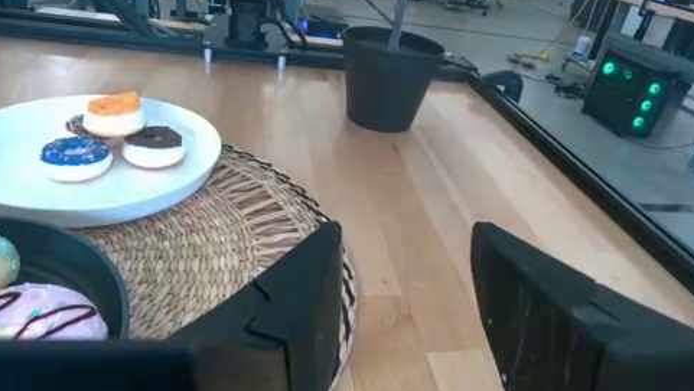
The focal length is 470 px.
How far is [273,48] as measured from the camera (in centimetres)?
71.1

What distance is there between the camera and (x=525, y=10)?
434.3 cm

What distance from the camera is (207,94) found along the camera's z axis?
57.4 cm

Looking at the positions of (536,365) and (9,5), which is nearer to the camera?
(536,365)

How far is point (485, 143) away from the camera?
568 mm

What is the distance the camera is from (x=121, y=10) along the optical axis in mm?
669

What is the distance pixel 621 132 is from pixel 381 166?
3689 mm

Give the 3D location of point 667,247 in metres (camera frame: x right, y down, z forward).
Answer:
(0.281, 0.045, 0.406)

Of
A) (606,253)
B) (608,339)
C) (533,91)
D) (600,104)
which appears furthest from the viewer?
(533,91)

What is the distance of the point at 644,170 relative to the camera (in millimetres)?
2898

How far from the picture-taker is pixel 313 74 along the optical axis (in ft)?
2.283

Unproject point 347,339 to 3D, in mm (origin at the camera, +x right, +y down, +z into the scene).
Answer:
(0, 84, 280)

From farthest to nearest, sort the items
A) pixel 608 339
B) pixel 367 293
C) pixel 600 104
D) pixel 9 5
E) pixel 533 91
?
pixel 533 91, pixel 600 104, pixel 9 5, pixel 367 293, pixel 608 339

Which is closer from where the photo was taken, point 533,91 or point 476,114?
point 476,114

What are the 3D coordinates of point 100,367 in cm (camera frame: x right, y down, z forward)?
(-1.9, 1.3, 3.6)

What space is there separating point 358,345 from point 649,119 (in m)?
3.939

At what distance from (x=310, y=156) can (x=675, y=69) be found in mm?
3724

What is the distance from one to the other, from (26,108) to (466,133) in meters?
0.467

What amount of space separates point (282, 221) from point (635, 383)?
1.064 feet

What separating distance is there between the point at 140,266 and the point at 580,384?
28.9 centimetres

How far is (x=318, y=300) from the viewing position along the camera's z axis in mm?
76

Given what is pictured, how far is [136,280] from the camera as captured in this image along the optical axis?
11.44 inches

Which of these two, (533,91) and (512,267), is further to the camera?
(533,91)
